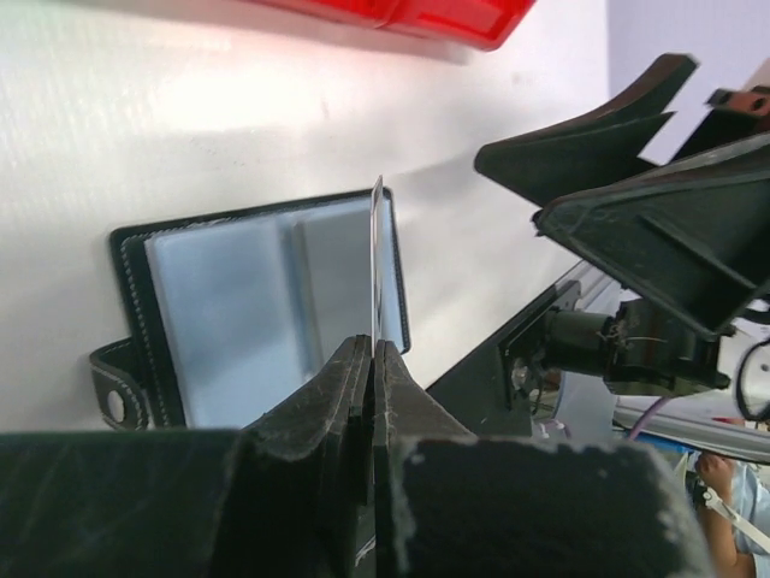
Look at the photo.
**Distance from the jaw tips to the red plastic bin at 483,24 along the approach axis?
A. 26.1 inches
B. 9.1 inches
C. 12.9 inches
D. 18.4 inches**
B

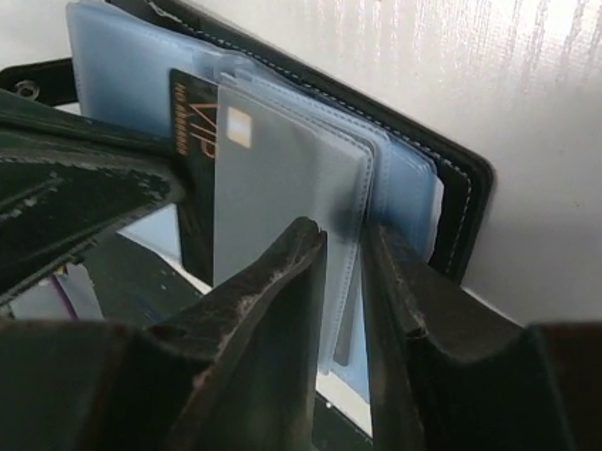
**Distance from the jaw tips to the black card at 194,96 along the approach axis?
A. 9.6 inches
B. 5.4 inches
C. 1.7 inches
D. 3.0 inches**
C

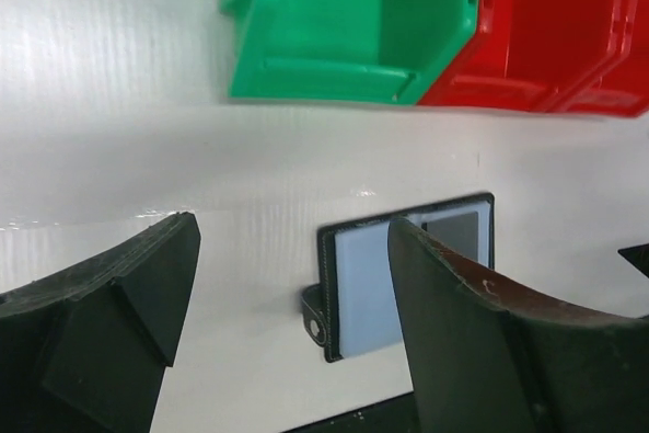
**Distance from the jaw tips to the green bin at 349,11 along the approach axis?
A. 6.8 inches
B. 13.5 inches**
A

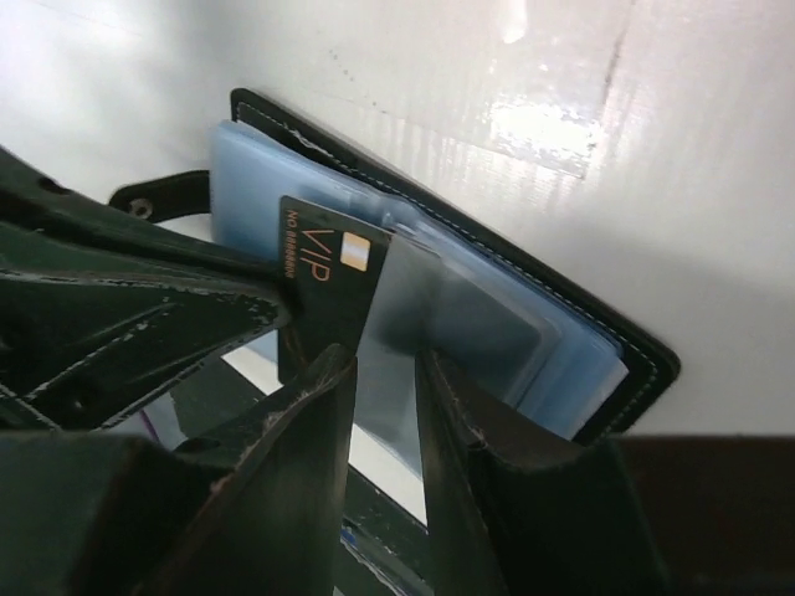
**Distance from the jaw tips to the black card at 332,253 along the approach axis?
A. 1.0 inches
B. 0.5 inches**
A

